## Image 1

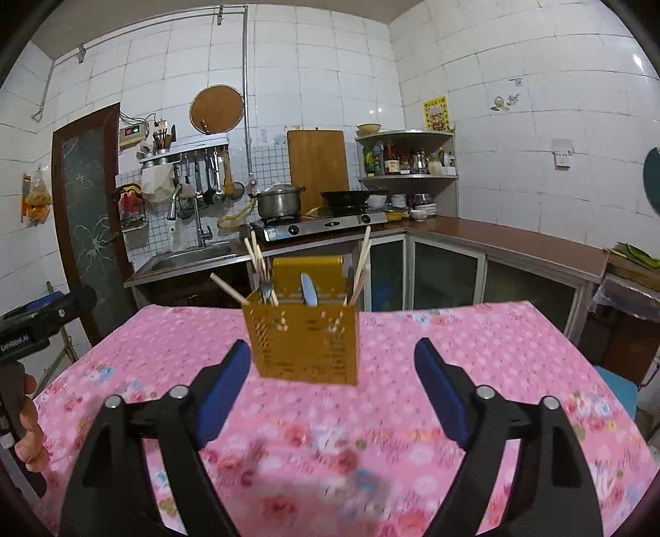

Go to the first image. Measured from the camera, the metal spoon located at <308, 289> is 0.4m away.
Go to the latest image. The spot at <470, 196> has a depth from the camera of 1.5m.
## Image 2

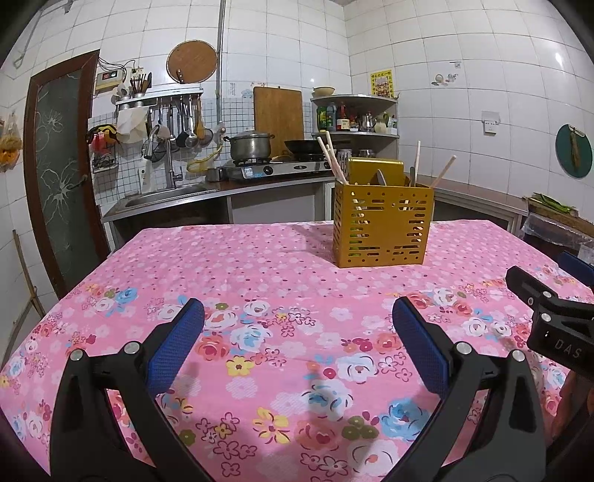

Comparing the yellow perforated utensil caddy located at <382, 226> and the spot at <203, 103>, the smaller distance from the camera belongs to the yellow perforated utensil caddy located at <382, 226>.
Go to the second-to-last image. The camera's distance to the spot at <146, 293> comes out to 1.0m.
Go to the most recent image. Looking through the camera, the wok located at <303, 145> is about 1.4m away.
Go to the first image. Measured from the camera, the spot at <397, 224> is 1.5m away.
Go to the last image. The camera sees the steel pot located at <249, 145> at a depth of 1.2m.
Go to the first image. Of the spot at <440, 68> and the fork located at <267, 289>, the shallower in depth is the fork located at <267, 289>.
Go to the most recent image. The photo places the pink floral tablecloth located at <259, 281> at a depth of 0.3m.
